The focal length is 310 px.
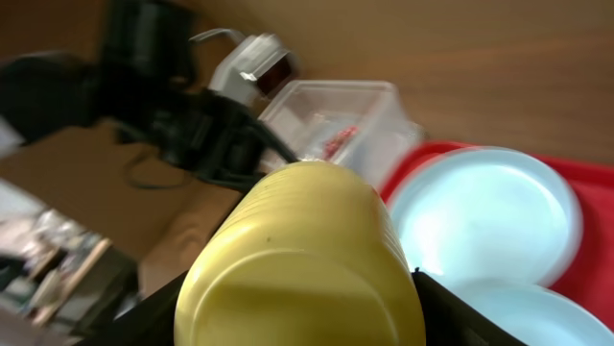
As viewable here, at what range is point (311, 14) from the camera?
28.36 inches

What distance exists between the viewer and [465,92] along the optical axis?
0.463 meters

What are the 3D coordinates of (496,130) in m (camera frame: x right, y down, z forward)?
(0.241, -0.053, 0.388)

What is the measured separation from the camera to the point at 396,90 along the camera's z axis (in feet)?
1.917

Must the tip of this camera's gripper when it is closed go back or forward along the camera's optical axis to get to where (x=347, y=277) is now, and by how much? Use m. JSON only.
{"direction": "back", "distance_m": 0.028}

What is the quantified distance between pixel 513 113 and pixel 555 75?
6.6 cm

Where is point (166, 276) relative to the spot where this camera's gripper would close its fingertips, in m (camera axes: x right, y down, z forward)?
(-0.332, 0.216, 0.653)

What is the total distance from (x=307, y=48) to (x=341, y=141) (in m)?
0.421

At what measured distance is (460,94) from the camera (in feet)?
1.530

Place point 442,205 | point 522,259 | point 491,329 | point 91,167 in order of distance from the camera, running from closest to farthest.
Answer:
point 491,329 < point 522,259 < point 442,205 < point 91,167

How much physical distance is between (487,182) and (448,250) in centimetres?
9.1

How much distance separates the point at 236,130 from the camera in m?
0.238

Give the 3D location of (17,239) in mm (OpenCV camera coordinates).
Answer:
(-1644, 387, 1770)

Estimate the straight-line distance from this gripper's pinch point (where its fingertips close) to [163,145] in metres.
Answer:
0.199

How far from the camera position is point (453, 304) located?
71mm

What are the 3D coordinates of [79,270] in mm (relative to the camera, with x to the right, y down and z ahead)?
(-1274, 556, 1744)

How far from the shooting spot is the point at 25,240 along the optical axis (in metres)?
1.780

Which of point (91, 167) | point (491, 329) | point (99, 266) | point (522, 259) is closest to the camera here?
point (491, 329)

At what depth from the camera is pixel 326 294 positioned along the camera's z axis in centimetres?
6.7

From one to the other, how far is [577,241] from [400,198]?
178 millimetres

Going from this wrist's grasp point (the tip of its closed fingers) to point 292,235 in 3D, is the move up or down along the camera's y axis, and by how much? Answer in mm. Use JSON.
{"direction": "up", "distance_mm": 21}

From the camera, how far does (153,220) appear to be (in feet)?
3.026

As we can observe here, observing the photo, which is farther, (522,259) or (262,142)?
(522,259)

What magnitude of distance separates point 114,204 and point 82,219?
84 millimetres

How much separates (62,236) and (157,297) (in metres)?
2.183

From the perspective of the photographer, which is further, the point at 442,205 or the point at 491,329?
the point at 442,205
